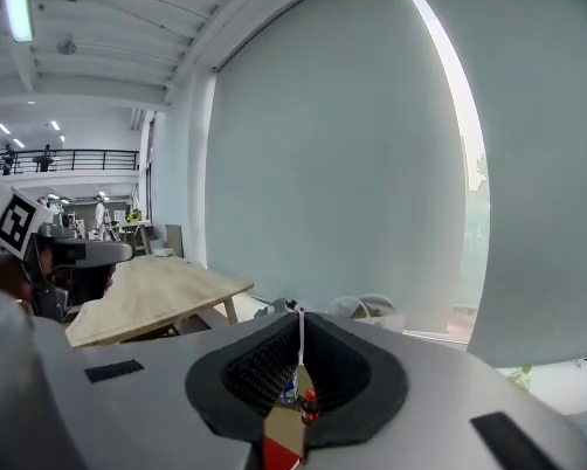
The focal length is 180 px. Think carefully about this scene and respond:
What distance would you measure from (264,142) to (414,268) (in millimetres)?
1052

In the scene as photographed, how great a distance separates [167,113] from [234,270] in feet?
7.744

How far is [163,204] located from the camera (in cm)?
207.6

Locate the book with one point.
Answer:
[281, 464]

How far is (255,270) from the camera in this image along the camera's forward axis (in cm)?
124.5

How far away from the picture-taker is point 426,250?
57.5 centimetres

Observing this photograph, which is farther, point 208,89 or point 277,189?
point 208,89

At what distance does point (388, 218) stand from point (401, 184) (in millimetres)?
142

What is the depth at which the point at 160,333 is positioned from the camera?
0.875 m

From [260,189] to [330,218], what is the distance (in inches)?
20.55

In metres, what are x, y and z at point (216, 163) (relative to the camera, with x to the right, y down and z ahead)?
(-0.669, -0.618, 1.404)

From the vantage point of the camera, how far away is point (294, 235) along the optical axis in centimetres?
97.5

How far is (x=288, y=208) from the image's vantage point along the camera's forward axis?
3.197ft

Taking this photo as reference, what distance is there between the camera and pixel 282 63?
827 mm

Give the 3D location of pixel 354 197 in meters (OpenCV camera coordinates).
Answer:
(0.264, -0.163, 0.724)

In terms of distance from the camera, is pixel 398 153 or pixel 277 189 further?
pixel 277 189

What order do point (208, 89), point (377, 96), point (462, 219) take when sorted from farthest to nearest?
point (208, 89), point (377, 96), point (462, 219)

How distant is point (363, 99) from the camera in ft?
1.999
